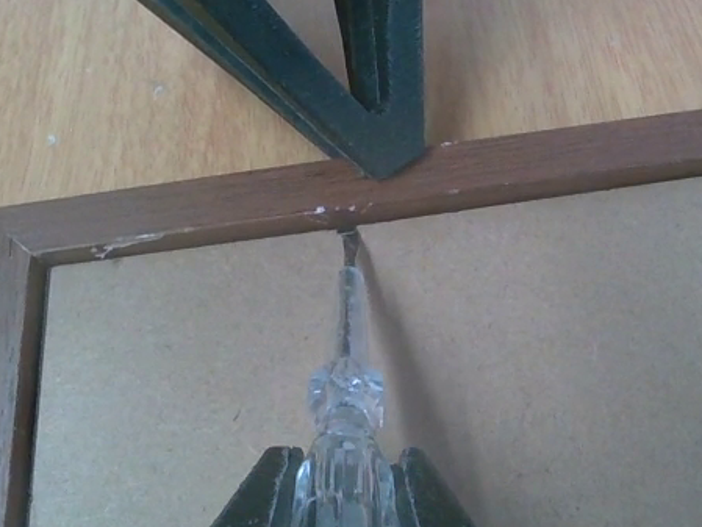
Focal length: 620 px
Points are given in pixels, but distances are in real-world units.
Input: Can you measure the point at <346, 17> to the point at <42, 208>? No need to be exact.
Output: 9cm
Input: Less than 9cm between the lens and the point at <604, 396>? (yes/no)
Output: No
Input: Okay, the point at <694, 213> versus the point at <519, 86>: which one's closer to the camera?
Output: The point at <694, 213>
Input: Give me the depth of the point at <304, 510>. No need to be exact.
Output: 7cm
